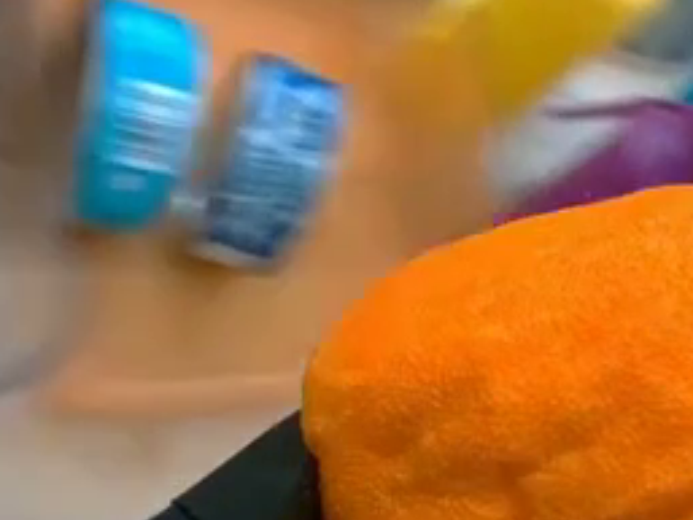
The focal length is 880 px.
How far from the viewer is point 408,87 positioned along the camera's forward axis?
0.439 m

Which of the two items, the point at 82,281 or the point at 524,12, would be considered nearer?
the point at 82,281

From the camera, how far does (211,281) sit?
15.00 inches

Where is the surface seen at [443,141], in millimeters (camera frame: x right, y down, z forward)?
(47, -56, 413)

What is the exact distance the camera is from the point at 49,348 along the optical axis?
34.1cm

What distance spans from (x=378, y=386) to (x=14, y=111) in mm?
321

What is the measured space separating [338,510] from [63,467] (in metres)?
0.267

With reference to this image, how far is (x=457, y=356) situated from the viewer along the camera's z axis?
81mm

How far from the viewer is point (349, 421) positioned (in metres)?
0.085

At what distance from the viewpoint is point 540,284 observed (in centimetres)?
8.4

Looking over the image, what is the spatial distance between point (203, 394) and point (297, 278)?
0.234 feet

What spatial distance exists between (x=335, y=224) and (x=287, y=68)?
10.2cm

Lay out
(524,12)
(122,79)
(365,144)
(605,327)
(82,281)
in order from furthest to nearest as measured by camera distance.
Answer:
(365,144) → (524,12) → (82,281) → (122,79) → (605,327)

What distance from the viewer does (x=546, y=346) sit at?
3.09 inches

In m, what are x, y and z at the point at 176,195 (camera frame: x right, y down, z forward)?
(-0.060, -0.024, 0.336)

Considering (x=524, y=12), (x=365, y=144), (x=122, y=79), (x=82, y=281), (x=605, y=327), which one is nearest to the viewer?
(x=605, y=327)

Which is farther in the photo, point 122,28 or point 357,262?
point 357,262

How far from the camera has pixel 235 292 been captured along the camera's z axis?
38.5 centimetres

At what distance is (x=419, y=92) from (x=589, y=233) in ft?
1.157

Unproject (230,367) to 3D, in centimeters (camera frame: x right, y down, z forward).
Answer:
(-4.5, 4.4, 37.1)

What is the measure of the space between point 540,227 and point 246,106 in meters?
0.242

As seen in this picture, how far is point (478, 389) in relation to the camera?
0.079 m

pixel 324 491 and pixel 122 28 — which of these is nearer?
pixel 324 491
